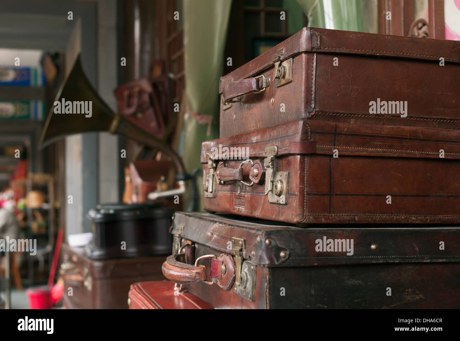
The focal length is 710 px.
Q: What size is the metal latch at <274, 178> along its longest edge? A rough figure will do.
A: Around 0.1 m long.
